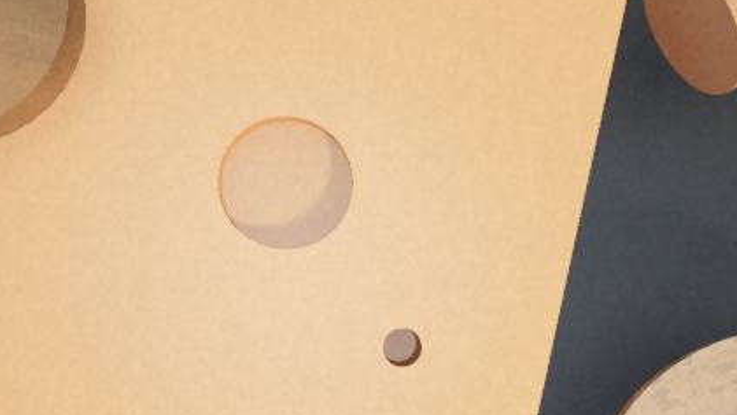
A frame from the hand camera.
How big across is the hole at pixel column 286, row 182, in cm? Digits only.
2.4
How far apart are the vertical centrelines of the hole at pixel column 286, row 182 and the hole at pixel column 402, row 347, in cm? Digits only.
3.6
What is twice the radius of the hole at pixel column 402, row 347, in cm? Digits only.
0.7
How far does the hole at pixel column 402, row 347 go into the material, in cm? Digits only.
1.3
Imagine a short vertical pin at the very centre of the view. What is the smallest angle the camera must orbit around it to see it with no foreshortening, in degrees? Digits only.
83
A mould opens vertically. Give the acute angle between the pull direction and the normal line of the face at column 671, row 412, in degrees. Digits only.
38
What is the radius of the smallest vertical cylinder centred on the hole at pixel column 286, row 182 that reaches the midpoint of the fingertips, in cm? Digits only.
6.0
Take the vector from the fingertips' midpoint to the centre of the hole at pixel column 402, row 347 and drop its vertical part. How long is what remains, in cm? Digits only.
2.6
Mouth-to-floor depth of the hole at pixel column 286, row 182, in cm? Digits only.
0.4
